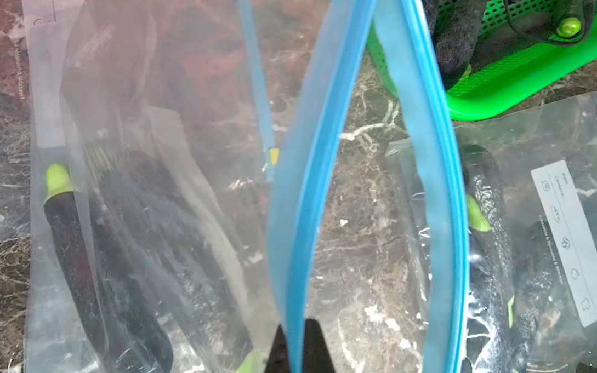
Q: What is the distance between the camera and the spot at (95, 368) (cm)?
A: Roughly 30.0 centimetres from the viewpoint.
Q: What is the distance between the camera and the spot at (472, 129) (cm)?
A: Roughly 39.5 centimetres from the viewpoint.
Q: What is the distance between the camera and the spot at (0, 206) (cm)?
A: Roughly 28.4 centimetres from the viewpoint.
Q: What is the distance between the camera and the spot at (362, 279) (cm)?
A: Roughly 35.7 centimetres from the viewpoint.
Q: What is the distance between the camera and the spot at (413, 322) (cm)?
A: Roughly 36.9 centimetres from the viewpoint.
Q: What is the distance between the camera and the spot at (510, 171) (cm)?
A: Roughly 39.4 centimetres from the viewpoint.
